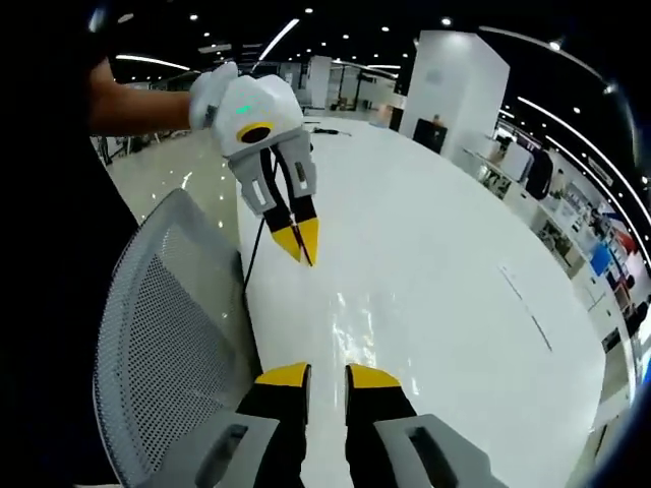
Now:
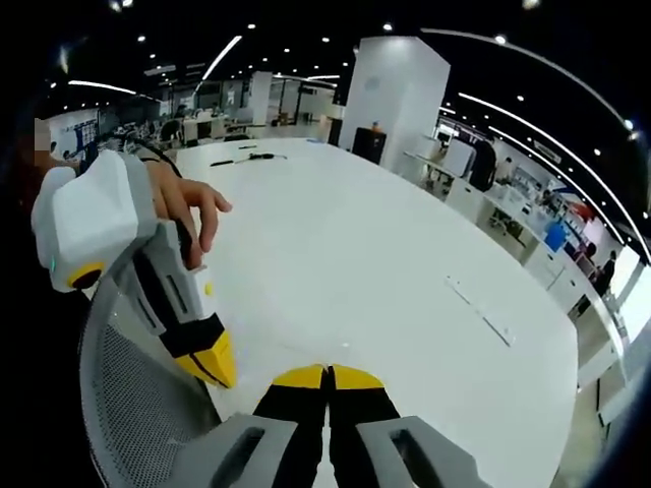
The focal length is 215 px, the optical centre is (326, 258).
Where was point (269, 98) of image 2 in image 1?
[328, 82]
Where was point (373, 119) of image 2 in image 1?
[434, 112]
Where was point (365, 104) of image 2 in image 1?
[426, 96]
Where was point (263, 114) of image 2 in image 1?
[323, 97]
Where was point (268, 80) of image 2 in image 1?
[327, 65]
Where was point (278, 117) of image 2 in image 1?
[337, 102]
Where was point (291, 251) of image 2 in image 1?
[355, 215]
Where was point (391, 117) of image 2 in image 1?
[451, 112]
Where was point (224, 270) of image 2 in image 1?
hidden
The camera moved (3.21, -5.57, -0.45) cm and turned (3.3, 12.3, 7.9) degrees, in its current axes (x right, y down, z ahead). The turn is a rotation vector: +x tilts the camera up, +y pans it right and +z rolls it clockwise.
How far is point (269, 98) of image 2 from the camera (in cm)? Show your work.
In image 1: (328, 82)
Lens distortion: too large to triangulate
Estimated depth ≈ 460.6 cm
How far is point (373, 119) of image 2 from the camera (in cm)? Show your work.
In image 1: (434, 112)
Lens distortion: too large to triangulate
Estimated depth ≈ 247.1 cm
